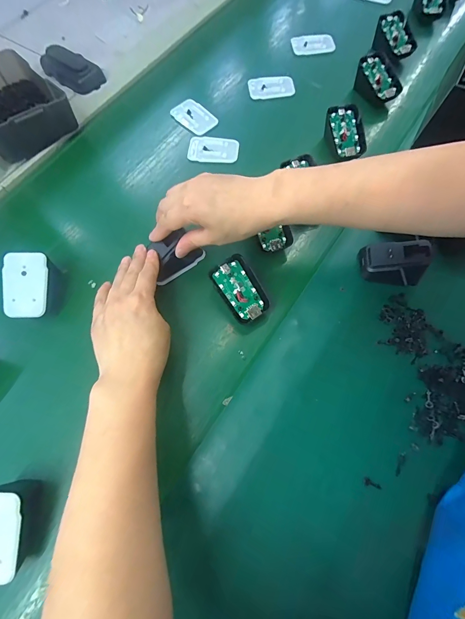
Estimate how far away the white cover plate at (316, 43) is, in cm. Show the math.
Opposite edges: (291, 47), (334, 42)
True size ≈ 7.2 cm
Apparent size = √((334 - 291)² + (47 - 42)²) = 43 px
Focal length ≈ 300 px
Depth = focal length × true size / apparent size = 300 × 7.2 / 43 = 50.2 cm
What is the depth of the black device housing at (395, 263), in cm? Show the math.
Opposite edges: (357, 259), (433, 254)
True size ≈ 8.3 cm
Apparent size = √((433 - 357)² + (259 - 254)²) = 76 px
Depth = focal length × true size / apparent size = 300 × 8.3 / 76 = 32.8 cm
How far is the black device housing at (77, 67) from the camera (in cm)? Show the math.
Opposite edges: (44, 52), (99, 88)
True size ≈ 10.2 cm
Apparent size = √((99 - 44)² + (88 - 52)²) = 66 px
Depth = focal length × true size / apparent size = 300 × 10.2 / 66 = 46.4 cm
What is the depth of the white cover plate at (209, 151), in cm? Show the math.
Opposite edges: (188, 148), (238, 153)
True size ≈ 7.1 cm
Apparent size = √((238 - 188)² + (153 - 148)²) = 50 px
Depth = focal length × true size / apparent size = 300 × 7.1 / 50 = 42.6 cm
